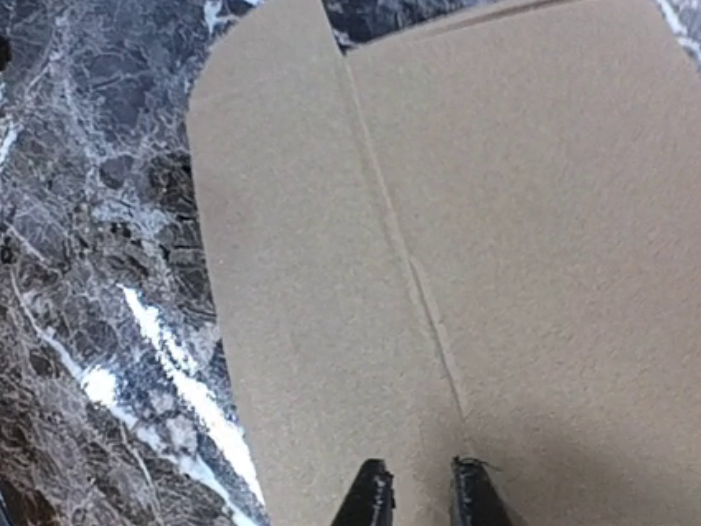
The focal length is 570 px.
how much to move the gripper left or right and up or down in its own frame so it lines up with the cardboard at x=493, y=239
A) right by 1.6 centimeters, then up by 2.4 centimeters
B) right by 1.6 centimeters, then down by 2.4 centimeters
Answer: A) right by 1.6 centimeters, then up by 2.4 centimeters
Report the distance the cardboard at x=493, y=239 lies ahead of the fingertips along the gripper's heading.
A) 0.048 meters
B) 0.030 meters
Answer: A) 0.048 meters
